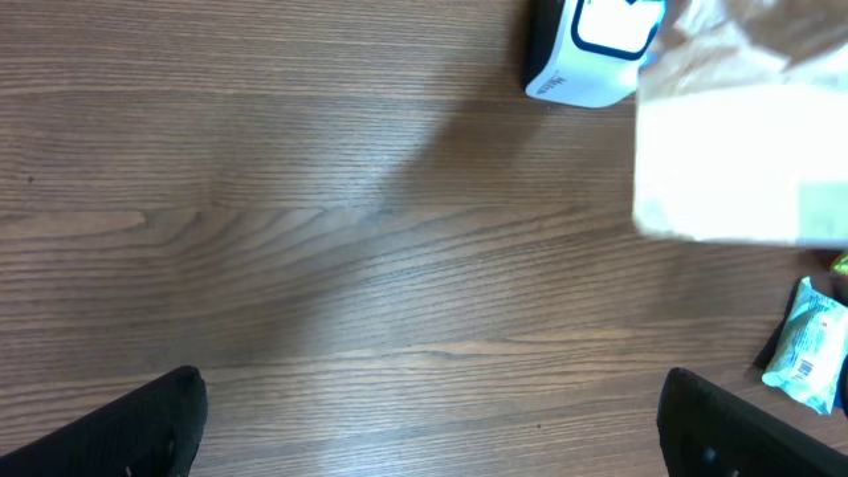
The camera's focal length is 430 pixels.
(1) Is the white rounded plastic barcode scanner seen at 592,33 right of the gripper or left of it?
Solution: right
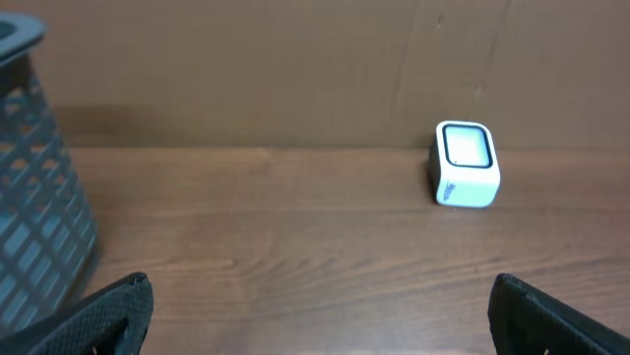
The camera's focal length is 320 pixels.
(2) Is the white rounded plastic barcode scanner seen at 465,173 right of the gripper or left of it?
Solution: right
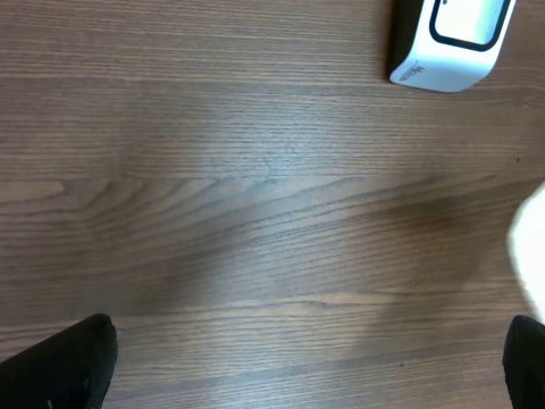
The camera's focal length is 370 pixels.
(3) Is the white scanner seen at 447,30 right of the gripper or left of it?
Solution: right
